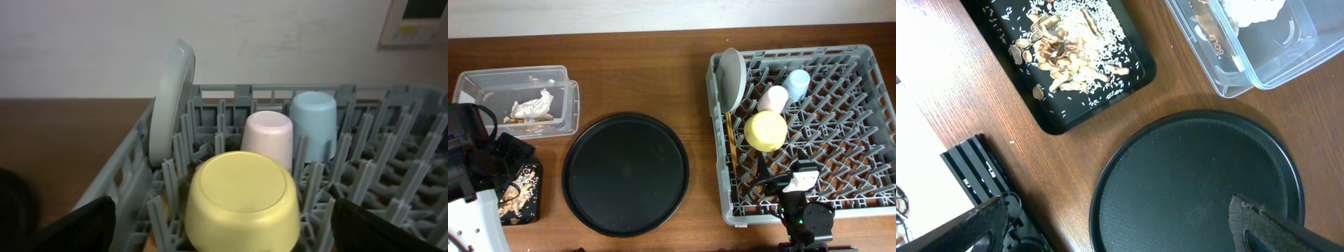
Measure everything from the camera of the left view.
I need to move sideways to line up with the bowl at (241,200), and the move is 0.016 m to the right.
The fingertips would draw even with the bowl at (241,200) after a forward move of 0.074 m.
